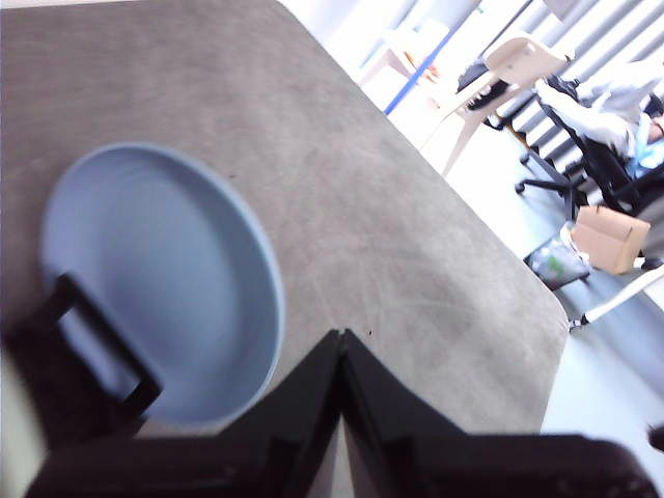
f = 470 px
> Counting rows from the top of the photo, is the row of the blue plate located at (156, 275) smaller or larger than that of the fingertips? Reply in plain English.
The row number is smaller for the blue plate located at (156, 275).
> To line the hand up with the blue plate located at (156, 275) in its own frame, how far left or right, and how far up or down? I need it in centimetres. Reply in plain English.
To center the blue plate located at (156, 275) on the tool axis, the gripper moves 13.5 cm left and 6.7 cm down.
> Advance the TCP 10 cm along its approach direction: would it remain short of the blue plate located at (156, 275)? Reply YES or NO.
YES.
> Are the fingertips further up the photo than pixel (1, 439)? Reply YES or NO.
YES.
